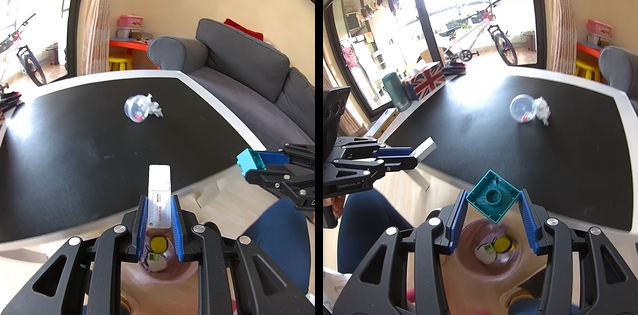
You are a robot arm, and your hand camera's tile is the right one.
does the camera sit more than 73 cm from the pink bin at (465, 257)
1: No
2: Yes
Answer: 1: No
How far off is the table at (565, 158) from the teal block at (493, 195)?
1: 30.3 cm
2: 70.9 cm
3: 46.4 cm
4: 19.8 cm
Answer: 4: 19.8 cm
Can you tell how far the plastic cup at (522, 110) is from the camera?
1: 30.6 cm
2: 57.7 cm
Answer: 1: 30.6 cm
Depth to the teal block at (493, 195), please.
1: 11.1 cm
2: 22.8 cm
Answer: 1: 11.1 cm
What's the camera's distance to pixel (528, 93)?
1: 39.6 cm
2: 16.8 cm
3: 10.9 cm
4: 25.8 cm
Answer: 1: 39.6 cm
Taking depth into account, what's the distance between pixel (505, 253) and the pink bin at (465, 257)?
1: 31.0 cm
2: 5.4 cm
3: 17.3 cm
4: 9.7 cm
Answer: 3: 17.3 cm
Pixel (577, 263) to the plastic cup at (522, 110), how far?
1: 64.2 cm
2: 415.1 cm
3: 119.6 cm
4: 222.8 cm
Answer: 1: 64.2 cm
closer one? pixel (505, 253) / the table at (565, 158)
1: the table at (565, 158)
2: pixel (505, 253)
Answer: 1: the table at (565, 158)
